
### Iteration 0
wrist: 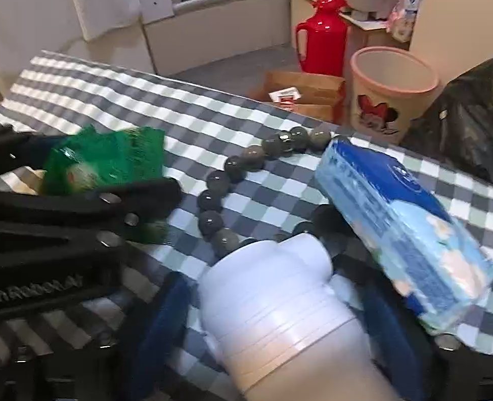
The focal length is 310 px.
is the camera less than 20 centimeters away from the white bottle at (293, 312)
Yes.
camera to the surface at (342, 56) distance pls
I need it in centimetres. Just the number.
79.3
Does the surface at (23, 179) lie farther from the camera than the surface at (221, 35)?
No.

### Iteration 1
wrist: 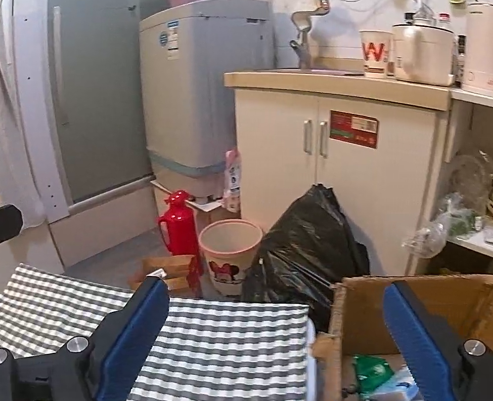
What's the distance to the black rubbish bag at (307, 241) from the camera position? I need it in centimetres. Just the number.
83.7
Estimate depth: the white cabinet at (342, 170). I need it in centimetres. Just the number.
83.1
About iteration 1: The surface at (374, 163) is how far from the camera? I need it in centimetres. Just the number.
75.2
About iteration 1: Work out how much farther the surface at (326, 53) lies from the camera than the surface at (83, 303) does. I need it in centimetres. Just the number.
71.2
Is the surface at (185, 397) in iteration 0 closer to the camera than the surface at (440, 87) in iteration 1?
Yes.
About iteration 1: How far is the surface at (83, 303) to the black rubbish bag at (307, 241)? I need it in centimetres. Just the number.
59.0
